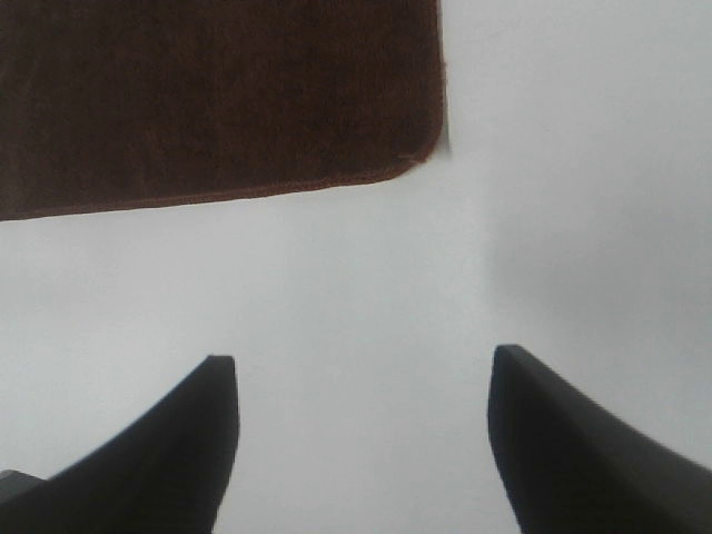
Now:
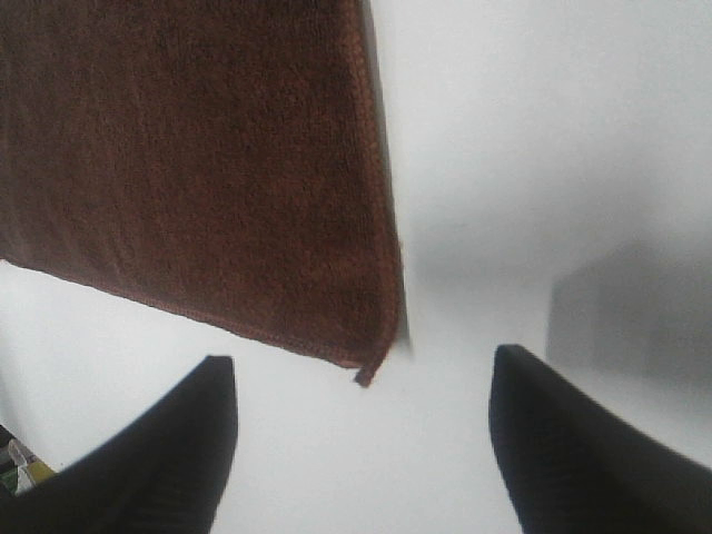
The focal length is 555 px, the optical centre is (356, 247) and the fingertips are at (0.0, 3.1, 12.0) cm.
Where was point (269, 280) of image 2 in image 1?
[322, 129]
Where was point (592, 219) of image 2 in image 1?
out of view
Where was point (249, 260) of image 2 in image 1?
[301, 117]
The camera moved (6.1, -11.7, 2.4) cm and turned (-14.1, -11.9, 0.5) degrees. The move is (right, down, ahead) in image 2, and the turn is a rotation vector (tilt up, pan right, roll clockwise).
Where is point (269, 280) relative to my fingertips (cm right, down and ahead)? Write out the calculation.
Same point in image 1: (322, 129)
Lens distortion: small
With the camera's turn undone = (322, 129) rotated by (14.1, 11.9, -0.5) degrees = (439, -27)
Parallax in y = -27 - 280 = -307 px
Pixels from centre = -27 - 247 = -274 px
Depth = (focal length × move down - pixels from centre × move ahead) / parallax = (555 × (-11.7) - (-274) × 2.4) / (-307) = (-6493.5 - (-657.6)) / (-307) = -5835.9 / (-307) = 19.0 cm
Right of the camera = (x - centre x) × depth / focal length = (269 - 356) × 19.0 / 555 = -3.0 cm
Down from the camera = (y - centre y) × depth / focal length = (280 - 247) × 19.0 / 555 = 1.1 cm
From the fingertips = (right, down, depth) - fingertips = (-3.0, 1.1, 19.0) - (0.0, 3.1, 12.0) = (-3.0, -2.0, 7.0) cm
Between the fingers? no
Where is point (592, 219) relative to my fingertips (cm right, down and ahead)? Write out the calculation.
Same point in image 1: out of view, so can't triangulate
Depth ≈ 11.9 cm
Right of the camera = (x - centre x) × depth / focal length = (592 - 356) × 11.9 / 555 = 5.1 cm
Down from the camera = (y - centre y) × depth / focal length = (219 - 247) × 11.9 / 555 = -0.6 cm
From the fingertips = (right, down, depth) - fingertips = (5.1, -0.6, 11.9) - (0.0, 3.1, 12.0) = (5.1, -3.7, -0.1) cm
Between the fingers? no
